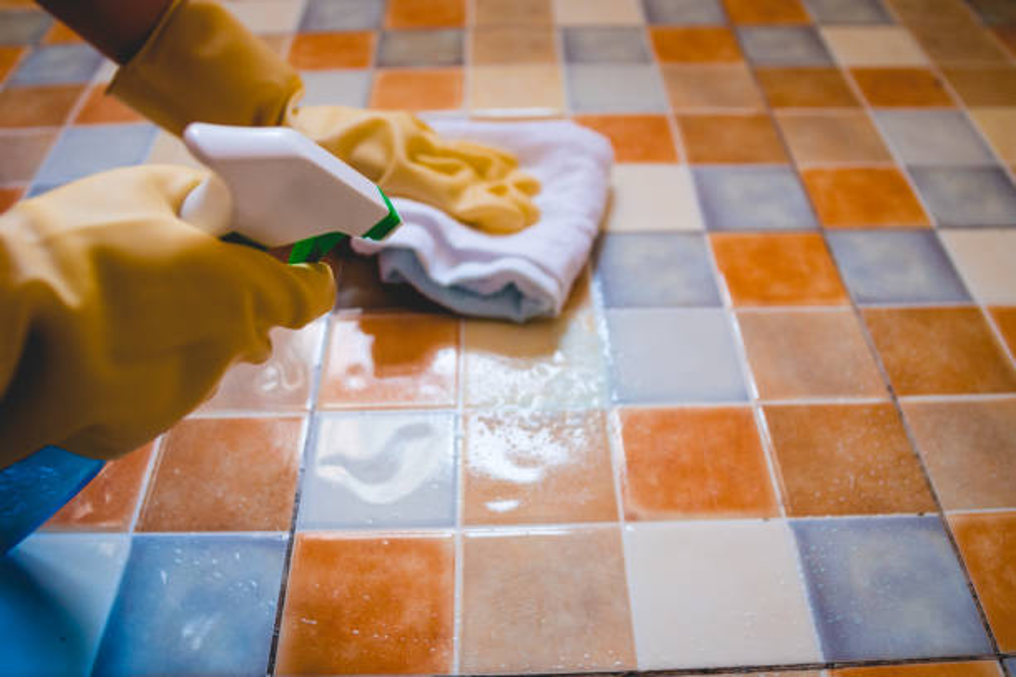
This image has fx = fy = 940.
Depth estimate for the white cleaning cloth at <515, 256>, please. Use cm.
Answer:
Approx. 64.4 cm.
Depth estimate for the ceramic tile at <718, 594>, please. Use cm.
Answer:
Approx. 54.4 cm.
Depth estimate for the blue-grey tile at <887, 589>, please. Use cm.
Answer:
Approx. 54.6 cm.
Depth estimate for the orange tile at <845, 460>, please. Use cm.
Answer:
Approx. 59.5 cm.
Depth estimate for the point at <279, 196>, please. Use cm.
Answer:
Approx. 37.7 cm.
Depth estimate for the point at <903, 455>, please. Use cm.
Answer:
Approx. 59.8 cm.
